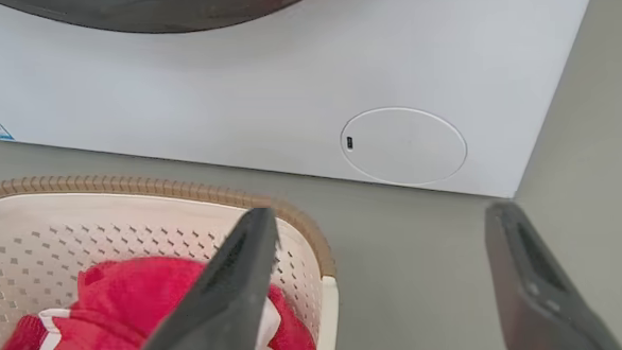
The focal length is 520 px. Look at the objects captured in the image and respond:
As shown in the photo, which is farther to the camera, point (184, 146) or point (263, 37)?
point (184, 146)

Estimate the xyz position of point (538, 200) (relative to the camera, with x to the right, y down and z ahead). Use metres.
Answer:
(0.215, 0.026, 0.481)

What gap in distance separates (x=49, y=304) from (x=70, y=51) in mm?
205

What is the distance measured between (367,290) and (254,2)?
0.883 feet

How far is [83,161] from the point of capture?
0.585 metres

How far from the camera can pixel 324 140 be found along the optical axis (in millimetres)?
471

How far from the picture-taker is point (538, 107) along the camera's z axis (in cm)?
37.3

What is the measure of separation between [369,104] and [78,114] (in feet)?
0.931

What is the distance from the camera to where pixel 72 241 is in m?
0.442

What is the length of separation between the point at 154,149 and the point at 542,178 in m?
0.385

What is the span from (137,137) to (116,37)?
0.149m

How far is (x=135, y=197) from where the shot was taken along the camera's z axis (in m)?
0.405

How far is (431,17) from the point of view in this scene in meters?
0.321

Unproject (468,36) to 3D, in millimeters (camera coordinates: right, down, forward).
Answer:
(103, -90, 329)

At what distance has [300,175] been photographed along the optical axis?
538 mm

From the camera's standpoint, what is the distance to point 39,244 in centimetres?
43.1

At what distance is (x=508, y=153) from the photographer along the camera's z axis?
42.9 centimetres

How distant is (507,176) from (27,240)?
39.0 cm

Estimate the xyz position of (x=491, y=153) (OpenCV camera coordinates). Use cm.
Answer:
(15.4, -1.7, 43.4)
